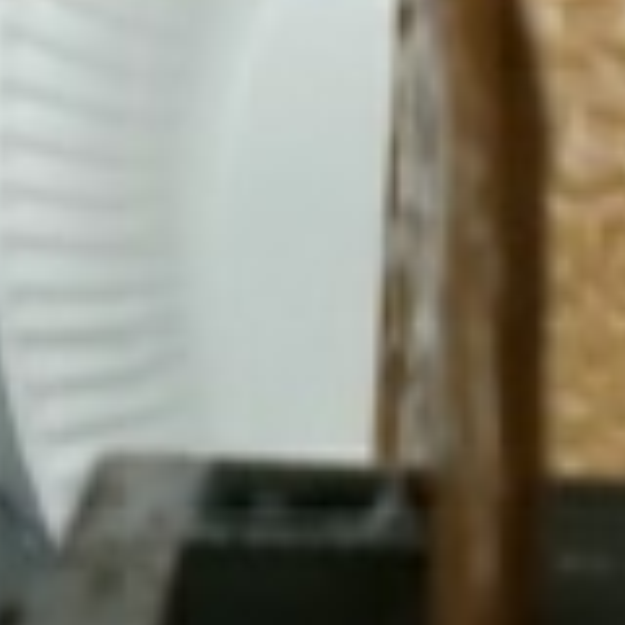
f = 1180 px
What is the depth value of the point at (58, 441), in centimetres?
22.0

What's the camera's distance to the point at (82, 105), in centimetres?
20.3

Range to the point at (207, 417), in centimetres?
21.2

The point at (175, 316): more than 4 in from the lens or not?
Yes

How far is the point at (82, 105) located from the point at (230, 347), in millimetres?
47

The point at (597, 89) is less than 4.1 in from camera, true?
No

